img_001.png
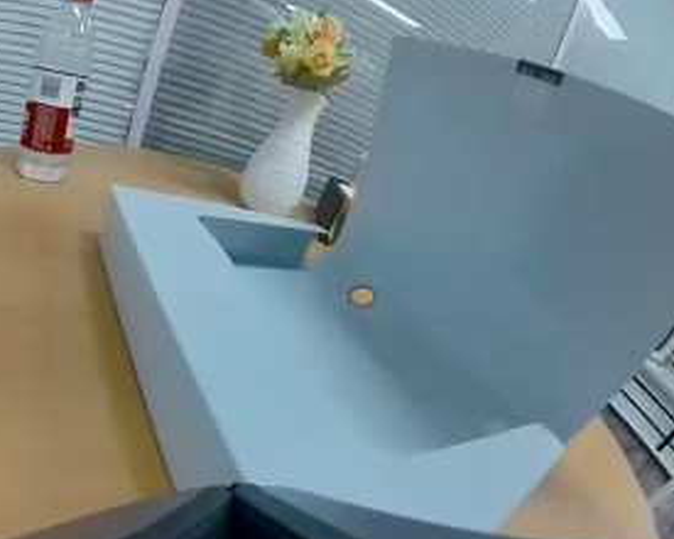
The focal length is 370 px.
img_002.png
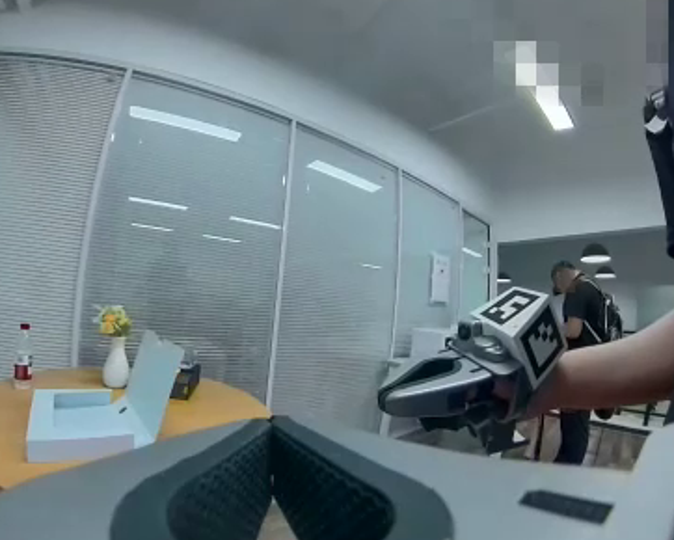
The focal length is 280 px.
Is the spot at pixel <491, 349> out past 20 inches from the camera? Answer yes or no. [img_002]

No.

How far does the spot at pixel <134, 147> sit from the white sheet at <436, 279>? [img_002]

104.8 inches.

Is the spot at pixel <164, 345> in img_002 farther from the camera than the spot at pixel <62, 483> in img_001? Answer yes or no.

Yes.

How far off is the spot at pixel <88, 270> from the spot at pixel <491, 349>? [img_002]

60.9 inches.

